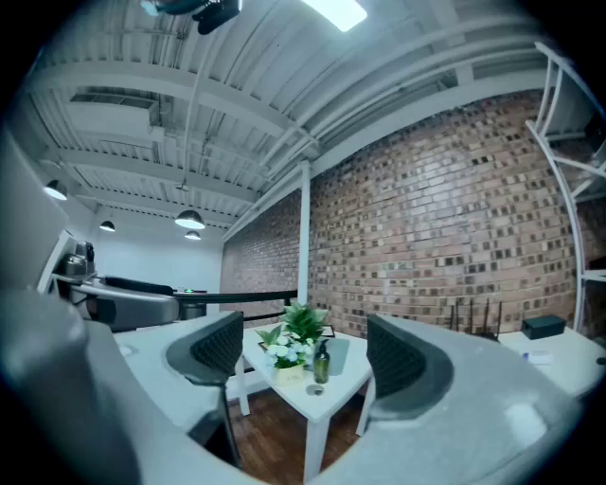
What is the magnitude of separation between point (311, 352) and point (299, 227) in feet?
4.739

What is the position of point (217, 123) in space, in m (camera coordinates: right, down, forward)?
(-1.109, -1.534, 1.355)

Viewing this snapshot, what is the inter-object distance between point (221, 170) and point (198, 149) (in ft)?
1.862

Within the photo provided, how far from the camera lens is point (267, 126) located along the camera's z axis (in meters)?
1.312

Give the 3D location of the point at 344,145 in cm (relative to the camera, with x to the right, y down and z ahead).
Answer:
(45.1, -109.0, 138.9)

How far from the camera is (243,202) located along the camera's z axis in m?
2.732

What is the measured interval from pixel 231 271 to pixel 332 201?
10.276 ft

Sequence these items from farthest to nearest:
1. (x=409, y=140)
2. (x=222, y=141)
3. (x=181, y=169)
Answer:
1. (x=181, y=169)
2. (x=222, y=141)
3. (x=409, y=140)

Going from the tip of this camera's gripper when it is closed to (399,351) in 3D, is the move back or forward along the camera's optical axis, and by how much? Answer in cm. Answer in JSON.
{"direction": "back", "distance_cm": 5.6}

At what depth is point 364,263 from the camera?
3.532 ft

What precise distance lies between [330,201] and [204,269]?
3.991m

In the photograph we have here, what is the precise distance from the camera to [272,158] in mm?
1852

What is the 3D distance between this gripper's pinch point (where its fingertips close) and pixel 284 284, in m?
1.747

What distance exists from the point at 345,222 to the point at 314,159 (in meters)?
1.057

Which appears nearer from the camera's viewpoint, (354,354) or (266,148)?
(354,354)

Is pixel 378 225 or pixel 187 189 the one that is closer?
pixel 378 225

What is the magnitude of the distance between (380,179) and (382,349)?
4.313 feet

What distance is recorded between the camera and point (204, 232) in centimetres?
369.3

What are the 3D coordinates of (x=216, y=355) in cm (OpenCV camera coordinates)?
(-4.2, 5.4, 5.2)

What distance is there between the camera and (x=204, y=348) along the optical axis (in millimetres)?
45

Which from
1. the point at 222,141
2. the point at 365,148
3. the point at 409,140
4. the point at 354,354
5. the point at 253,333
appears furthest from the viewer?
the point at 222,141

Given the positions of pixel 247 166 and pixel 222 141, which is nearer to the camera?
pixel 222 141

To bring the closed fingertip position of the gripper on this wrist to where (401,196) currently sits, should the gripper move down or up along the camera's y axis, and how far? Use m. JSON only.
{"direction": "up", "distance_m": 0.403}

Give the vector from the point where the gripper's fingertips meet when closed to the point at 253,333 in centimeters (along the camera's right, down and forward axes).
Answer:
(-32.1, 53.8, 70.7)

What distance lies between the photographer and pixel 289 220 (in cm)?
194.3

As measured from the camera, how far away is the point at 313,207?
159.6 centimetres

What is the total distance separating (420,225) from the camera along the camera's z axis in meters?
0.810
